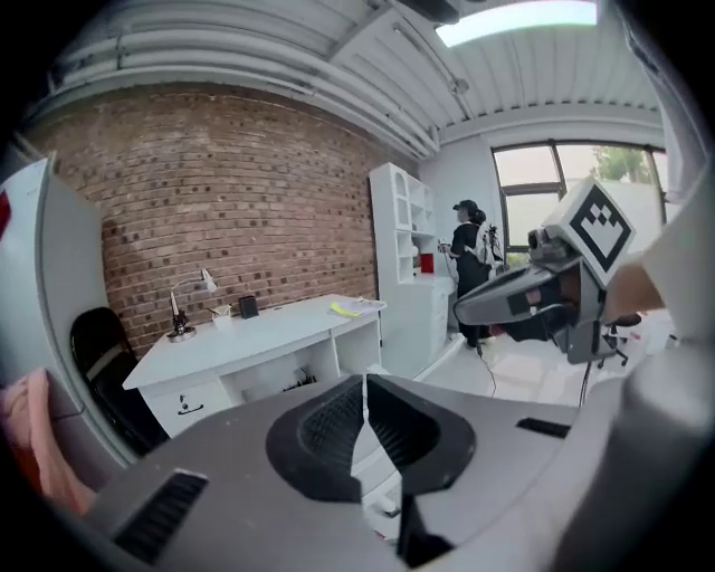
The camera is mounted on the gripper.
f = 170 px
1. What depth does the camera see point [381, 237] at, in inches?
63 in
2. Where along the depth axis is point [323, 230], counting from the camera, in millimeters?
1327 mm
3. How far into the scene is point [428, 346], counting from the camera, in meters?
1.44 m
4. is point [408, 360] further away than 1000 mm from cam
yep
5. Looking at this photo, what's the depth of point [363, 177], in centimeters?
157 cm
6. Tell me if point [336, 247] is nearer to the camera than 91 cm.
nope
